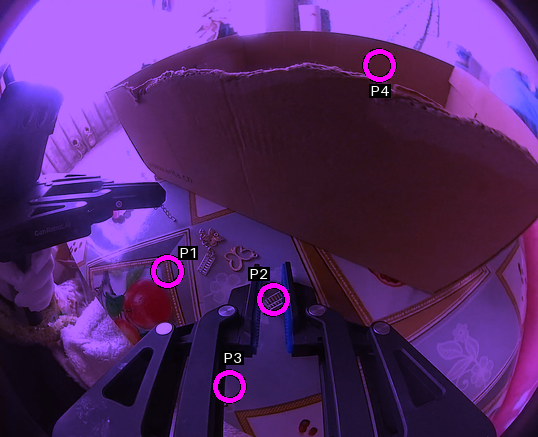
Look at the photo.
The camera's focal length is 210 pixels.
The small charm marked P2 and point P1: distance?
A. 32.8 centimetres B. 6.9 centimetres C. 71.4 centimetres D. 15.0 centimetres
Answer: B
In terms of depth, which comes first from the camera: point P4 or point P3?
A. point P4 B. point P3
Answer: B
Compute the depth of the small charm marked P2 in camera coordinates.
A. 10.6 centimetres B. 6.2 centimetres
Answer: A
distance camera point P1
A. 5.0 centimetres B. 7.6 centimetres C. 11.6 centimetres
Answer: C
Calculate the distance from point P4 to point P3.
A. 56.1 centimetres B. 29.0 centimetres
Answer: B
